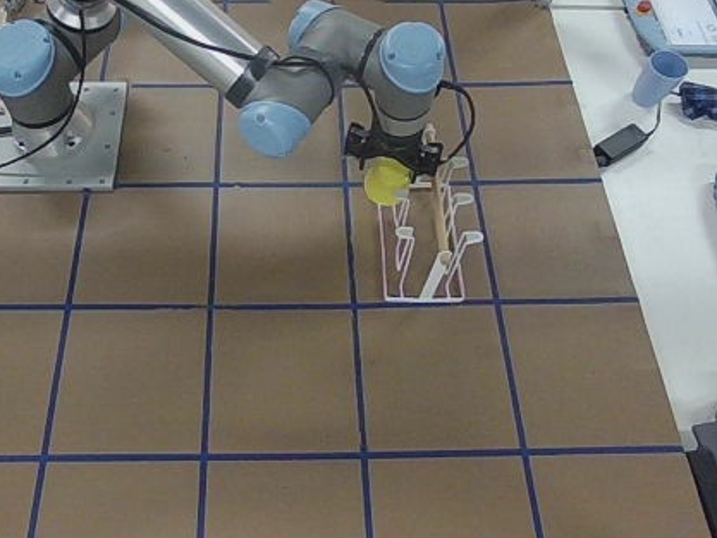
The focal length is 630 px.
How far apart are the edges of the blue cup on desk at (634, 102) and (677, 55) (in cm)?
12.1
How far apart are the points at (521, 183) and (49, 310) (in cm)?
87.2
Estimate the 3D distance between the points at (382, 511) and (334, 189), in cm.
54.3
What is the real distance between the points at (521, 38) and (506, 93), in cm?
16.0
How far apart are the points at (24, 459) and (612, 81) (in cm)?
137.2
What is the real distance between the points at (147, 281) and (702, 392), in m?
0.953
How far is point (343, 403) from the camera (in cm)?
98.2
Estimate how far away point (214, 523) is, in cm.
90.3
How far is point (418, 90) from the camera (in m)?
0.754
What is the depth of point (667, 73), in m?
1.308
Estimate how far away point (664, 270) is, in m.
1.172
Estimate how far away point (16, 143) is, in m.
1.195
